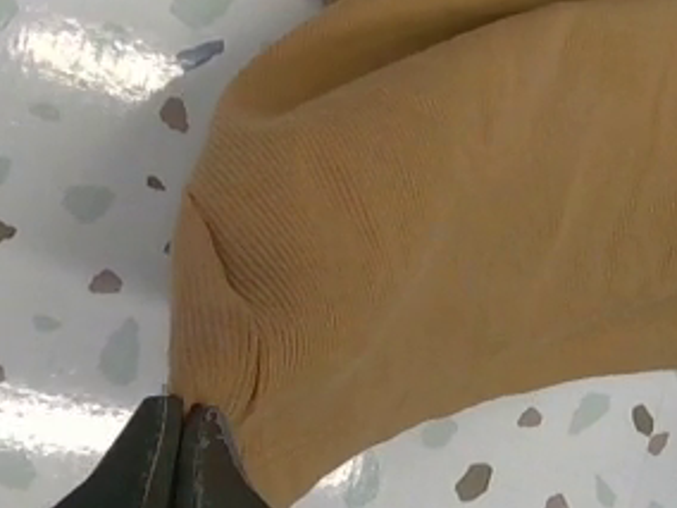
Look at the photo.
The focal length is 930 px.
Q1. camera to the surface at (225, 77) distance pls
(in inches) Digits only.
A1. 11.3

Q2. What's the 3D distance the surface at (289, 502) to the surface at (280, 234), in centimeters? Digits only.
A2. 9.7

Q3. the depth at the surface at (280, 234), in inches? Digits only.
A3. 9.3

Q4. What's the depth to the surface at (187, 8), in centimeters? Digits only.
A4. 28.0

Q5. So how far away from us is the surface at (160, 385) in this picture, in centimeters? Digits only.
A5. 28.9

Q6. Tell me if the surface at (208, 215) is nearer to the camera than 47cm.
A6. Yes.

